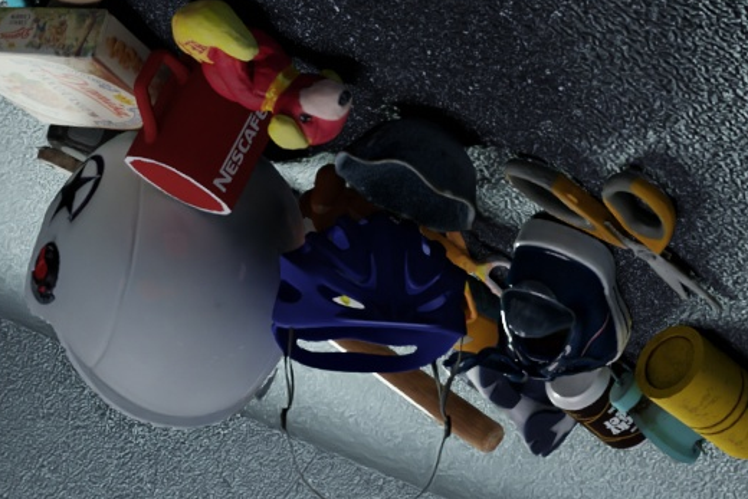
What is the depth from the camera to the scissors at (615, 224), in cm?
95.3
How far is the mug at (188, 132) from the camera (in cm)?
99.4
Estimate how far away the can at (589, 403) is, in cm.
131.3
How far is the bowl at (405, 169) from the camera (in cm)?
93.8
